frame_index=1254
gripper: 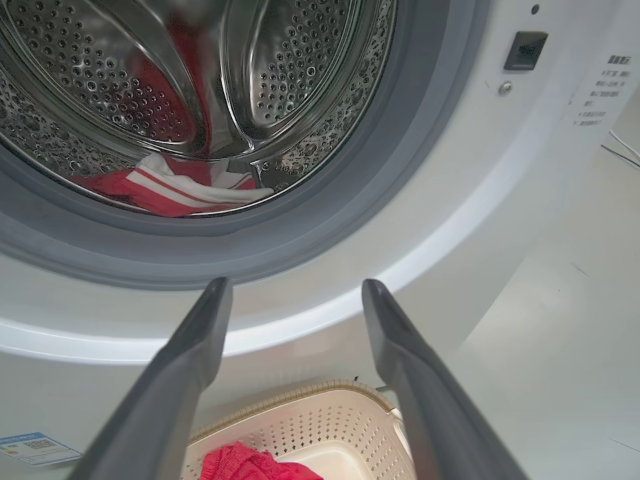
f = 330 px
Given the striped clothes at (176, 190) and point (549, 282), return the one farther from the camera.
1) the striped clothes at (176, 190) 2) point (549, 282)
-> 2
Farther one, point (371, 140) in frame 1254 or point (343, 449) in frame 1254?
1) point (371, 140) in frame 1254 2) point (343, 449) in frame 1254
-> 2
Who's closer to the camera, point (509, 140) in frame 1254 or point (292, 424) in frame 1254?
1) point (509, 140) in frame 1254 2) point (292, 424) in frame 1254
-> 1
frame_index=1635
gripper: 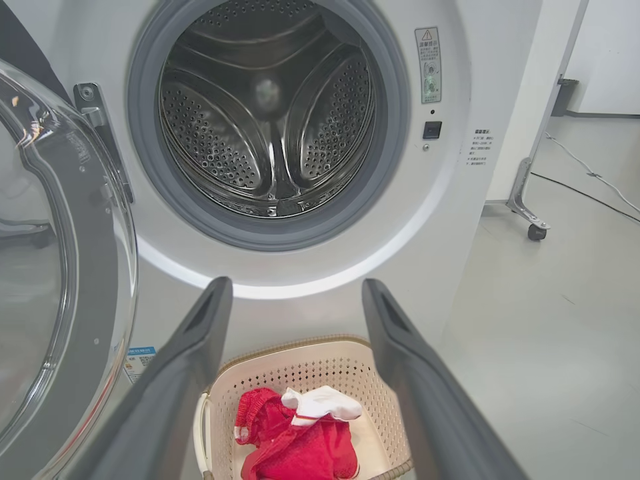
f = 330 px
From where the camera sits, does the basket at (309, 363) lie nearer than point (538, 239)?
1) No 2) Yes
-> 2
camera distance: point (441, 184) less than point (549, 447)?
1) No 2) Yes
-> 2
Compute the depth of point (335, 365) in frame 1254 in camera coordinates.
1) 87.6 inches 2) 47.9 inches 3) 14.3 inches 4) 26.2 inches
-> 3
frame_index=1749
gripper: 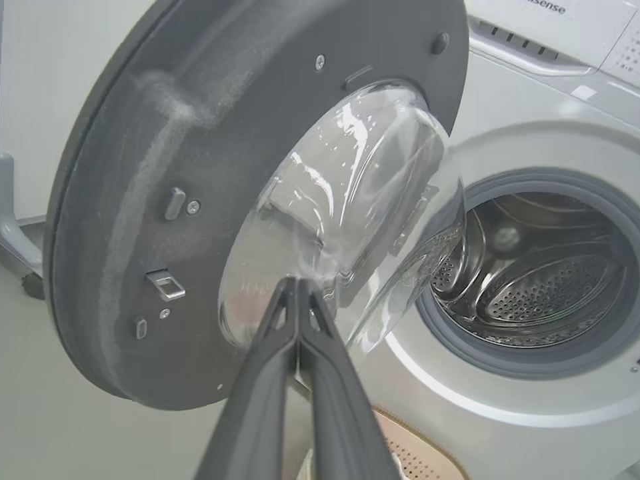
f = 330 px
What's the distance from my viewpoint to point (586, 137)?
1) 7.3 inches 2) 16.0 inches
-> 2
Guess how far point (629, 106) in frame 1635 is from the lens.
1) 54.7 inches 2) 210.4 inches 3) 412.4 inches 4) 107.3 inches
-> 4
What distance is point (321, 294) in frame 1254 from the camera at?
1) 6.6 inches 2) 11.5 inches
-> 2
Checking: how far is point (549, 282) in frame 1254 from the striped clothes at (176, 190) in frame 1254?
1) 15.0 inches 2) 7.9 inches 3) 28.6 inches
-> 3
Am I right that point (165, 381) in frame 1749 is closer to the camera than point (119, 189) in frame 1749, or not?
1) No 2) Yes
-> 1
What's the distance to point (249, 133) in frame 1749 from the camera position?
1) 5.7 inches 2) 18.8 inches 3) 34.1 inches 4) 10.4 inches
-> 1
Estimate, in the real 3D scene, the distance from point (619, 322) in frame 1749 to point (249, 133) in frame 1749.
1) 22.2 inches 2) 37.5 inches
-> 1
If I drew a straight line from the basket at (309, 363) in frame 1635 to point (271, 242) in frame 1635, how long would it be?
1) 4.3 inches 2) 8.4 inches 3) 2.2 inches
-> 2
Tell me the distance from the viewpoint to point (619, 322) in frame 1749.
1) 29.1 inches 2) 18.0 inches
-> 2
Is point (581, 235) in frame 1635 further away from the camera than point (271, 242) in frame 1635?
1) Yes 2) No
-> 1
